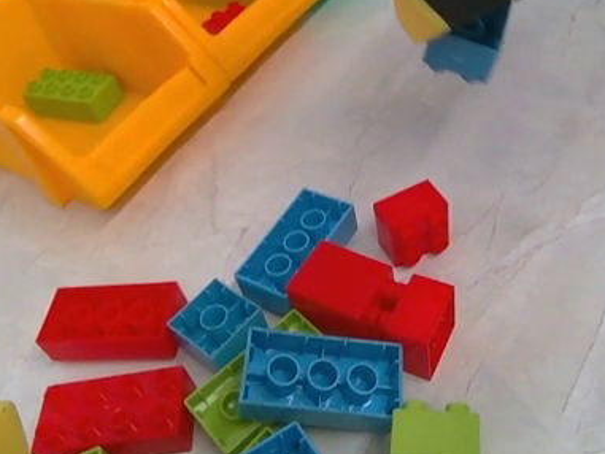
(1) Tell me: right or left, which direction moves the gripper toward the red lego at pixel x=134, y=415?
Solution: Left.
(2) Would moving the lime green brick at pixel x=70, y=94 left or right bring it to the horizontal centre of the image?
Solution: Right.
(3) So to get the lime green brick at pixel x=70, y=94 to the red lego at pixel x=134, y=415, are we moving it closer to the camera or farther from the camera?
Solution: Closer.
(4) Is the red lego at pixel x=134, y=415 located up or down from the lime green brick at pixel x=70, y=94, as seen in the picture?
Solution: Down.
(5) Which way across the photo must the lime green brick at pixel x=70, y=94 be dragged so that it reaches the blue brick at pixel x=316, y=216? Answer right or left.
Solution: Right.
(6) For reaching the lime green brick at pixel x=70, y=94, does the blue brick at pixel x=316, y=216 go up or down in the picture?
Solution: Up.
